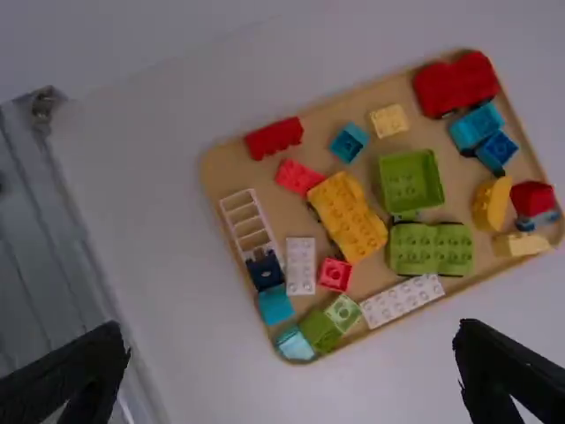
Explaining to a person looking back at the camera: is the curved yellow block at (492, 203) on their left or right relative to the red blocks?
left
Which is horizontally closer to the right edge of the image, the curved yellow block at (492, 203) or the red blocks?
the curved yellow block
